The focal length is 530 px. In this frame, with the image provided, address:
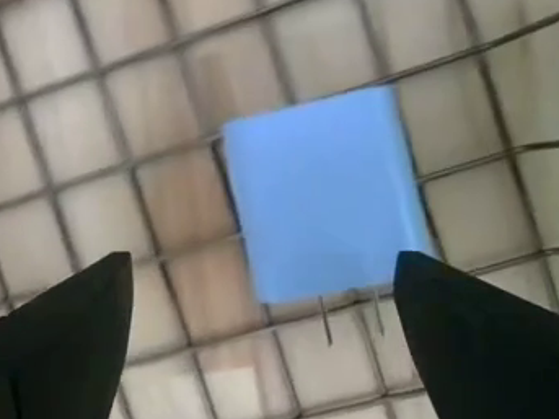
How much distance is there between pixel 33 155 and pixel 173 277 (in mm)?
55

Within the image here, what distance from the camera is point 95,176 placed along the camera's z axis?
14.8 centimetres

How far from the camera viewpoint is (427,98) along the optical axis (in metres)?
0.15

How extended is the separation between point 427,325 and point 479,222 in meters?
0.06

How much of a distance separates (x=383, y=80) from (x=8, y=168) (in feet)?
0.36

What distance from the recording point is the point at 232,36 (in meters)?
0.14

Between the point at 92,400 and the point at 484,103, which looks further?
the point at 484,103

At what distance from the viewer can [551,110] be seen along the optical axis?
148 mm

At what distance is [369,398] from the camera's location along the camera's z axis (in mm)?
157

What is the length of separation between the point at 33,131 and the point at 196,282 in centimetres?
6.5

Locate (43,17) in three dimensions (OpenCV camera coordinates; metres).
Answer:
(-0.068, -0.055, 0.143)

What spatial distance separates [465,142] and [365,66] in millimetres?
34

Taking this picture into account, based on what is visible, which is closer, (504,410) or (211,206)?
(504,410)

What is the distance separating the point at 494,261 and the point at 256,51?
0.285 feet

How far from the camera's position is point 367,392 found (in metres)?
0.16

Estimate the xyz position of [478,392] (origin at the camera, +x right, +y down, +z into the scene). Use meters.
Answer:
(0.029, 0.027, 0.083)

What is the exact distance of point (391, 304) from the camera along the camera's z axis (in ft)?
0.50

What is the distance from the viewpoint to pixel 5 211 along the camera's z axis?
0.15 meters

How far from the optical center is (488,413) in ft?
0.27

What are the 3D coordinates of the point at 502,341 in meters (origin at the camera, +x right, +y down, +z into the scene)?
(0.030, 0.018, 0.077)

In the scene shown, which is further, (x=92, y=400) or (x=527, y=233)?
(x=527, y=233)
